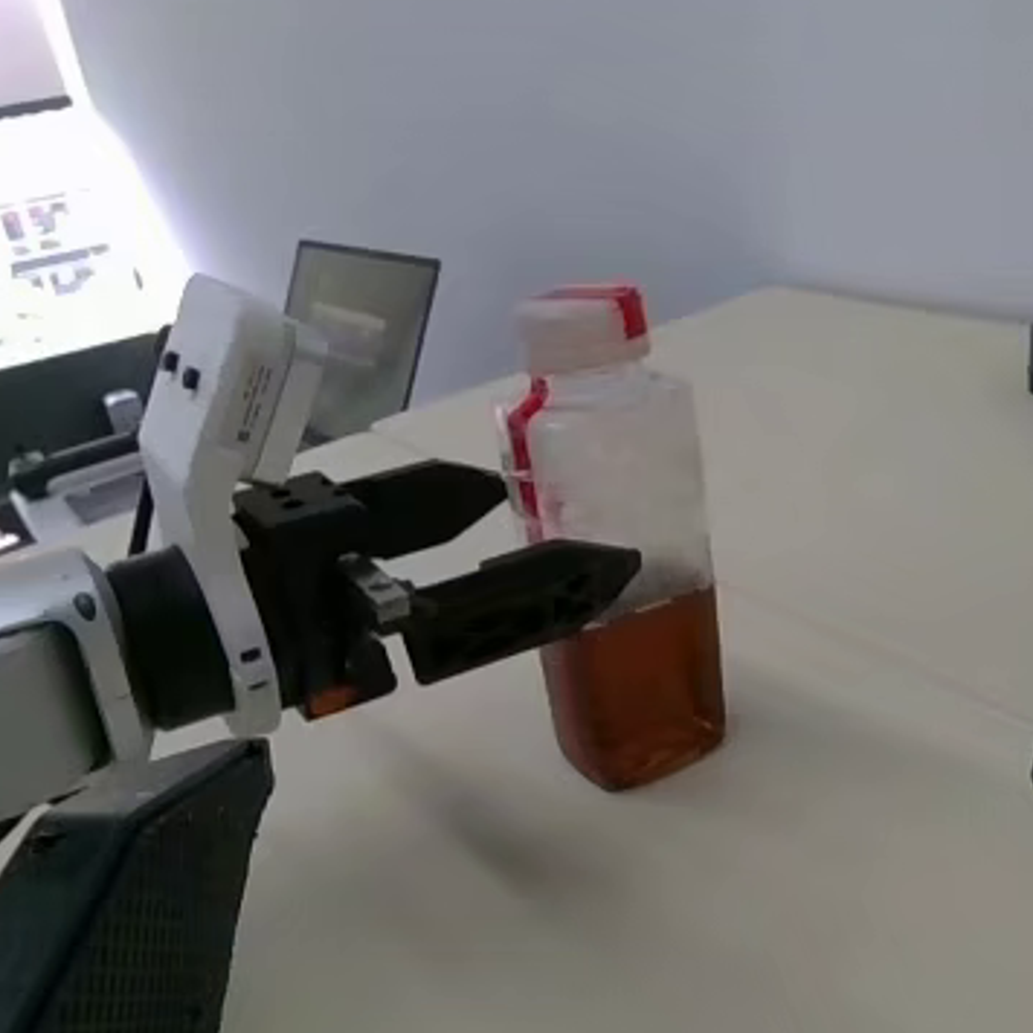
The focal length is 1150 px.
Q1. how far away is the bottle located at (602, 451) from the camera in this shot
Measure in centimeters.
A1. 33.1 centimeters

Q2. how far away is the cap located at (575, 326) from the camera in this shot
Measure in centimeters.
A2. 31.7 centimeters

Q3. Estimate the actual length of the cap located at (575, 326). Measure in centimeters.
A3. 3.5 centimeters

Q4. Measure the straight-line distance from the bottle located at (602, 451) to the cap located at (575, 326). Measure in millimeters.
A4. 36 millimeters

